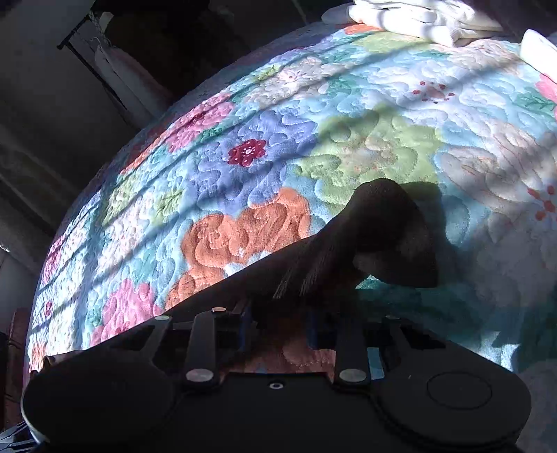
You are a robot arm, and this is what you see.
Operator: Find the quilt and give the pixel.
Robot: column 243, row 146
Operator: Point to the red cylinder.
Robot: not visible
